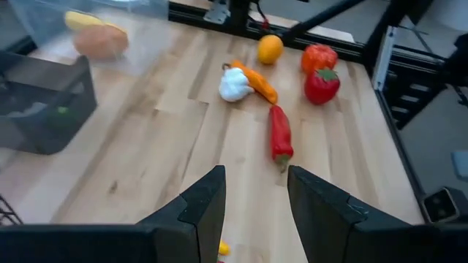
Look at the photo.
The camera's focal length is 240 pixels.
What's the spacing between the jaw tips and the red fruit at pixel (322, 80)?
About 39.3cm.

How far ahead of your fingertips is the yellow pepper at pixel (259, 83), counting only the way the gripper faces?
About 37.0cm.

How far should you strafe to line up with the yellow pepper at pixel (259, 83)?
3.3cm to the right.

